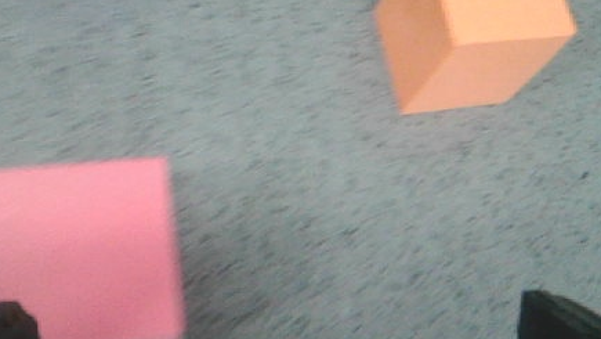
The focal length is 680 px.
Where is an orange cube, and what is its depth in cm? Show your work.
Pixel: (473, 11)
Edges: (377, 26), (567, 4)
Apparent size = √((567 − 377)² + (26 − 4)²) = 191 px
Actual size ≈ 8.9 cm
Distance from the camera = focal length × actual size / apparent size = 680 × 8.9 / 191 = 31.7 cm
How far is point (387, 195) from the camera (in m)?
0.317
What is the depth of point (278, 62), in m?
0.333
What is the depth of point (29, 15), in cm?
31.3
